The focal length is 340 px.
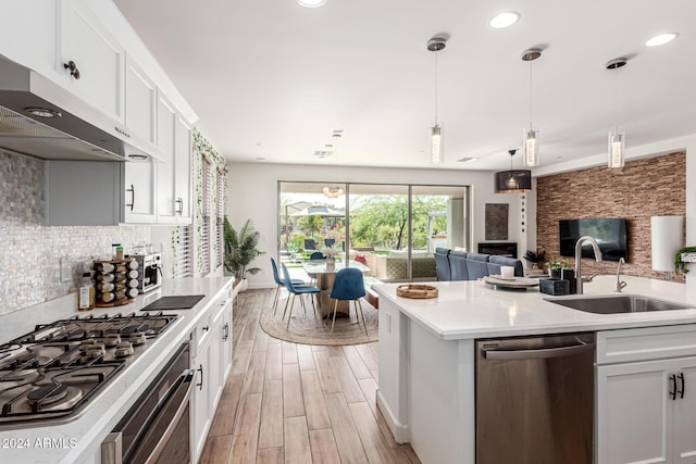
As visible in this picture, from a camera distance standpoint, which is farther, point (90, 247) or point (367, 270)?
point (367, 270)

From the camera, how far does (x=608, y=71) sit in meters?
2.98

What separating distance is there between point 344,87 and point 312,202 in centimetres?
451

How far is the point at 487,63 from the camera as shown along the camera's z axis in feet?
9.17

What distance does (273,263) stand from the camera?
518 centimetres

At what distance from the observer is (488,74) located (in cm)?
300

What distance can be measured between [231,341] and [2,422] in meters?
2.31

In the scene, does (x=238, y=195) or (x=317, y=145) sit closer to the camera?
(x=317, y=145)

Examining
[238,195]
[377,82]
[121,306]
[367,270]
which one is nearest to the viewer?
[121,306]

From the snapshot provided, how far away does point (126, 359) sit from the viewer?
3.80 feet

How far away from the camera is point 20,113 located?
1030 mm

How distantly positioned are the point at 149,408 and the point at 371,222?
7.04 metres

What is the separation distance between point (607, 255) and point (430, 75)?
20.3 feet

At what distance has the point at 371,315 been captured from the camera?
16.7 feet

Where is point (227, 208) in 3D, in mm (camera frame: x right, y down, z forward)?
(-2548, -507, 7160)

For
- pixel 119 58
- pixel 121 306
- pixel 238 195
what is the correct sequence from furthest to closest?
pixel 238 195, pixel 121 306, pixel 119 58

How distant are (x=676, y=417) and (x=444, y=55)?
269 centimetres

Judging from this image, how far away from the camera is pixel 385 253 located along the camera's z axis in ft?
26.6

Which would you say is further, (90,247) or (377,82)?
(377,82)

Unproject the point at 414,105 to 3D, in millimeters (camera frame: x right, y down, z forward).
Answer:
(757, -1429, 3824)

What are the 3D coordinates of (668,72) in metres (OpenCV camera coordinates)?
(2.87, -1.43, 3.02)

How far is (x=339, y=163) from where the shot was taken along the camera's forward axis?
746 cm

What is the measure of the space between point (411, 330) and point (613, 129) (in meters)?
4.85
